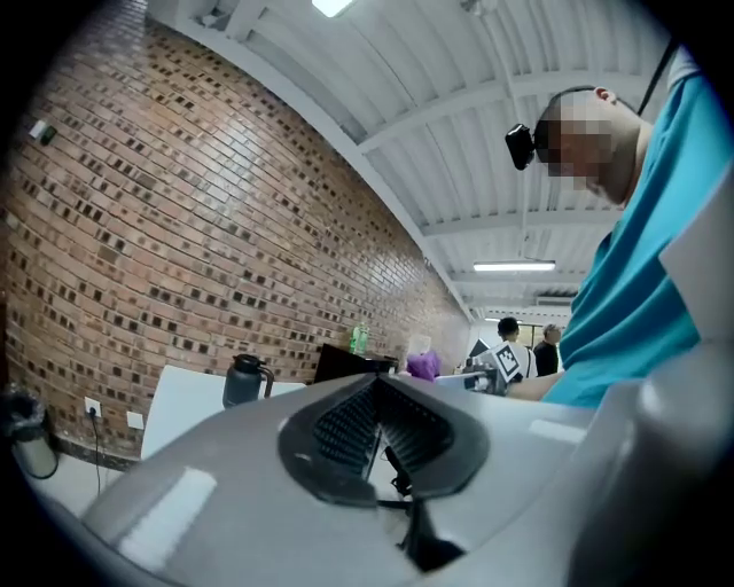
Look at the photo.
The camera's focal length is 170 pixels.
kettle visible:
Y
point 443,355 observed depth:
332 centimetres
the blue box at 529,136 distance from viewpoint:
blue box not visible
